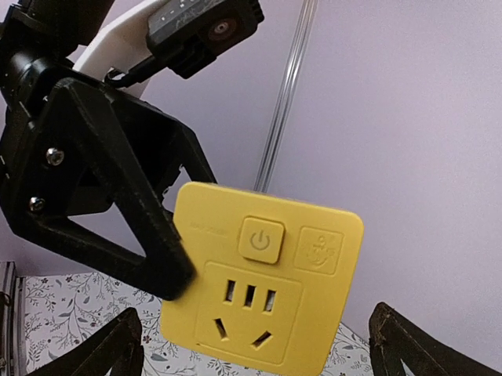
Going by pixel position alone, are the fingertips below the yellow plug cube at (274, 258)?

yes

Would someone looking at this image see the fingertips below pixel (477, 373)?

no

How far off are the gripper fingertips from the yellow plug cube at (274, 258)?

38 mm

